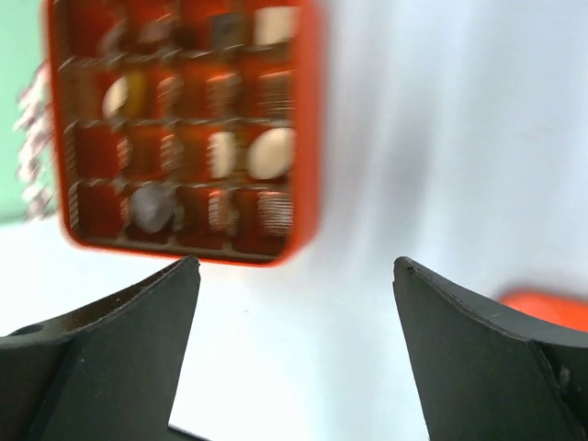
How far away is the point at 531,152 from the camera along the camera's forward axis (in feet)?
0.723

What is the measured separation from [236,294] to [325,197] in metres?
0.110

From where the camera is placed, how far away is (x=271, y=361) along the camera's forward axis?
0.971ft

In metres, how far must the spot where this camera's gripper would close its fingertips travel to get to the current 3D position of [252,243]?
0.098

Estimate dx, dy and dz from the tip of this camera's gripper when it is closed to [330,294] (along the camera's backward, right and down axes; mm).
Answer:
(-123, 26, 38)

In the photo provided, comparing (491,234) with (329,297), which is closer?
(491,234)

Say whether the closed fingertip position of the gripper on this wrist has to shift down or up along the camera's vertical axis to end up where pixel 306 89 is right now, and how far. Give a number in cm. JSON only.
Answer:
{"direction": "up", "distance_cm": 9.9}

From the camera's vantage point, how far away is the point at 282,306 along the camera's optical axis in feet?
0.937

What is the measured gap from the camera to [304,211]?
0.231 meters

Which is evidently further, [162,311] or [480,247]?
[480,247]

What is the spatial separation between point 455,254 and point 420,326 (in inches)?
5.59

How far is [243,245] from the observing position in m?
0.240

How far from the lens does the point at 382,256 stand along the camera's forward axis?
10.11 inches

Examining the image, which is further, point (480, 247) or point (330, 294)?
point (330, 294)

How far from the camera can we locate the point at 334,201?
26.1cm

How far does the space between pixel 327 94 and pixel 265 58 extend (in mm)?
50

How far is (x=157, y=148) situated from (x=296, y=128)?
11.1 cm

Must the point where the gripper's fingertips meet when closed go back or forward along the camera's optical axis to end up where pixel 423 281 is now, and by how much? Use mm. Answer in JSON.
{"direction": "back", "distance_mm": 35}

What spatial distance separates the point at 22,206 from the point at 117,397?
0.350 m

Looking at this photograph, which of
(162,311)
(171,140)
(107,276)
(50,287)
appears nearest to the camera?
(162,311)

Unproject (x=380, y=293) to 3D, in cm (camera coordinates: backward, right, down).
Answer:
(-26.1, 6.0, 5.2)

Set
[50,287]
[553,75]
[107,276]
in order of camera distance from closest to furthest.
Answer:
[553,75], [107,276], [50,287]

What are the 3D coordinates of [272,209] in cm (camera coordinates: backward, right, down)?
(-24.8, -1.8, -0.9)

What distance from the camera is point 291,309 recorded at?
0.284m

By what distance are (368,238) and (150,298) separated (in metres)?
0.182

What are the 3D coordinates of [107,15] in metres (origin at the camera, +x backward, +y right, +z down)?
(-0.246, -0.133, -0.144)

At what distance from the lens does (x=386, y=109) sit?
0.791 feet
